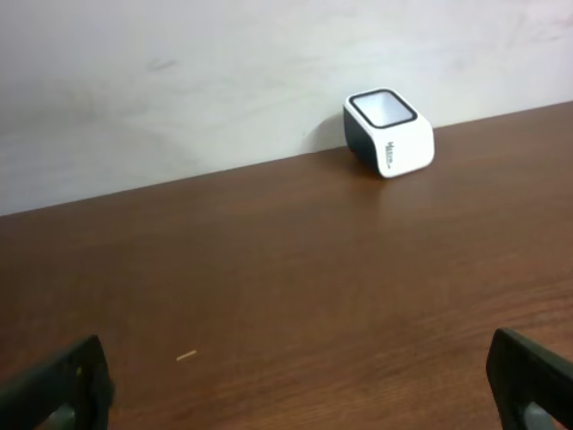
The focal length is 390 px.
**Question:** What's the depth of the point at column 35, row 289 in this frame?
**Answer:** 43.4 cm

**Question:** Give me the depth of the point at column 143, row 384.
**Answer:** 30.2 cm

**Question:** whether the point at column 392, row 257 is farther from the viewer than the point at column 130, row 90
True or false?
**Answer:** False

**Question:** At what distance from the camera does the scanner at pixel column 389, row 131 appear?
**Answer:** 50.8 cm

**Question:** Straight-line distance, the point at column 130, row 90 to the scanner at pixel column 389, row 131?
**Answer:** 36.9 cm

